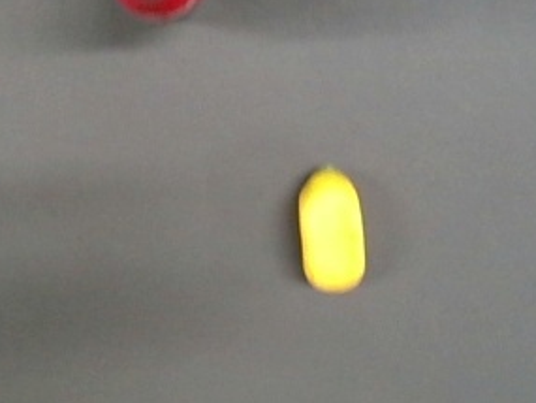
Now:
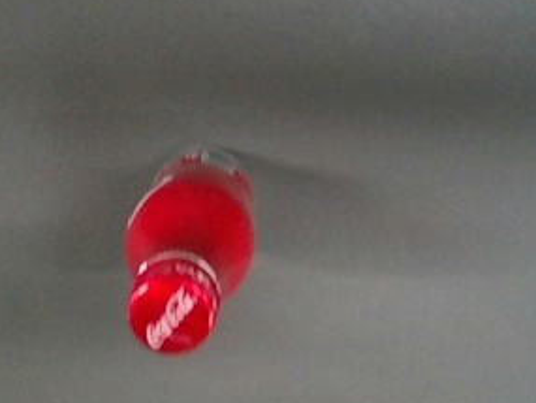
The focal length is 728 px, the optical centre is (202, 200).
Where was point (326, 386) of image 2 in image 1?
[278, 136]
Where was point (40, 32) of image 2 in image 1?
out of view
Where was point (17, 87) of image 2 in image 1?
out of view
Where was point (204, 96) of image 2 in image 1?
out of view
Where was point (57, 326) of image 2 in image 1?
[61, 101]
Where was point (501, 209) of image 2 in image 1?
out of view
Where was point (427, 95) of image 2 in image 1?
out of view
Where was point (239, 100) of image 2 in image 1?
out of view
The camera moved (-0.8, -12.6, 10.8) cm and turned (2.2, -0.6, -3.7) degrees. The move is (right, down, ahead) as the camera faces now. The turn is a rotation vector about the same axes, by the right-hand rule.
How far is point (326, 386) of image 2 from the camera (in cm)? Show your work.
Same point in image 1: (278, 136)
Lens distortion: small
Corrected for the turn = (278, 136) rotated by (-2.2, 0.6, 3.7) degrees = (289, 169)
Disparity in y = 169 − 386 = -217 px
Pixels from centre = 169 − 200 = -31 px
Depth = (focal length × move down − pixels from centre × move ahead) / disparity = (728 × (-12.6) − (-31) × 10.8) / (-217) = (-9172.8 − (-334.8)) / (-217) = -8838 / (-217) = 40.7 cm
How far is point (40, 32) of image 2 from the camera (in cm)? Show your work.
Same point in image 1: out of view, so can't triangulate
Depth ≈ 37.4 cm
